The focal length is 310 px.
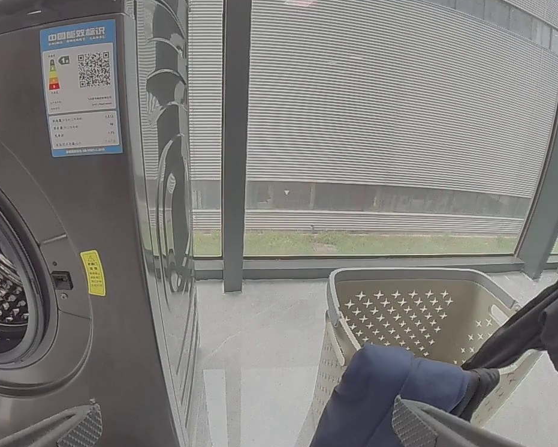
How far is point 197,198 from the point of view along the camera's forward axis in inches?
40.96

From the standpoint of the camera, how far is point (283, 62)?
0.946 meters

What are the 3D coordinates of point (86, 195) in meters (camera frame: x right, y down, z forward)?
(-0.171, -0.028, 0.246)

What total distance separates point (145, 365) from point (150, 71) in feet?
1.111

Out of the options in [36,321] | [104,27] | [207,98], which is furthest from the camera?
[207,98]

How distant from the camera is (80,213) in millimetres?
252

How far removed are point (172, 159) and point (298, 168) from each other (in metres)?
0.727

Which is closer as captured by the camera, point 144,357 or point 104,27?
point 104,27

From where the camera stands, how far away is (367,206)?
120.5cm

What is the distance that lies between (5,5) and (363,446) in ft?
2.024

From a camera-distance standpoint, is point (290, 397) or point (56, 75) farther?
point (290, 397)

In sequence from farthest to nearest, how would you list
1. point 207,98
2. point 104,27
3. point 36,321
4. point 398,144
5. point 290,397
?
point 398,144 → point 207,98 → point 290,397 → point 36,321 → point 104,27

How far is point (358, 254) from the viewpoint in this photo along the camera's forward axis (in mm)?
1286

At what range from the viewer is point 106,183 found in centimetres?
24.6

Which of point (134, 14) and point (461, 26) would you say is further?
point (461, 26)

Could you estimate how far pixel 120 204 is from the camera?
25.5 centimetres

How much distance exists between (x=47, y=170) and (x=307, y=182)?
37.44 inches

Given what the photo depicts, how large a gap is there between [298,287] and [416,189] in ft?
1.988

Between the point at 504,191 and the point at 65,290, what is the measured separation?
163.6 cm

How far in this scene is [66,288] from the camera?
0.941ft

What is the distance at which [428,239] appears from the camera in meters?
1.320

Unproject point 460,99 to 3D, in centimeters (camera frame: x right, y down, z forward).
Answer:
(68.8, -46.9, 106.7)

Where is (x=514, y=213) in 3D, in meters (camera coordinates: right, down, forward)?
(1.160, -0.067, 1.353)
